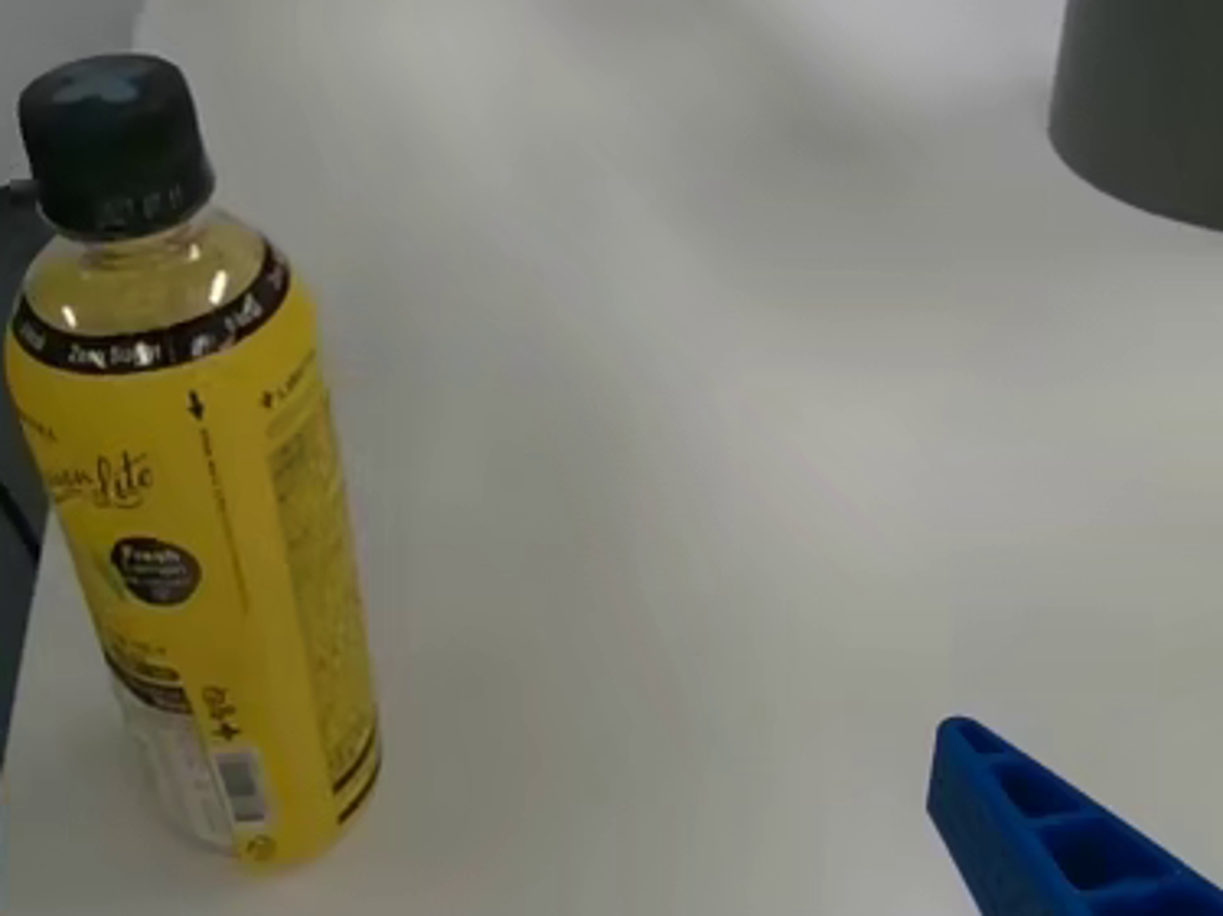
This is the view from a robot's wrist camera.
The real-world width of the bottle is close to 5.9 cm.
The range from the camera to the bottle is 24.0 cm.
